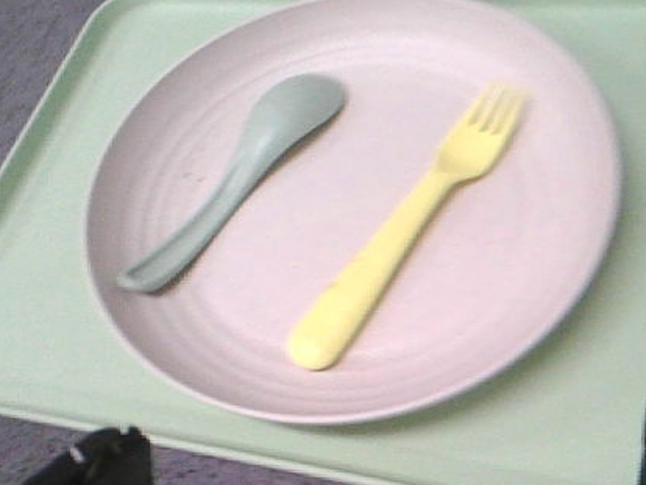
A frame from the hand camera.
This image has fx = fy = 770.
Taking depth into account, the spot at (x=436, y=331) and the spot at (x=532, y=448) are 0.06 metres apart.
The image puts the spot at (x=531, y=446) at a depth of 0.27 metres.
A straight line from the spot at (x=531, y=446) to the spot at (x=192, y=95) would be 0.23 metres long.
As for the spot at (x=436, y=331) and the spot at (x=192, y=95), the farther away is the spot at (x=192, y=95).
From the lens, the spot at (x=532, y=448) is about 0.27 metres away.
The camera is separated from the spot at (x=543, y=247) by 0.31 metres.
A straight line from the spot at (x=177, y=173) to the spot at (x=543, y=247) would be 0.17 metres long.
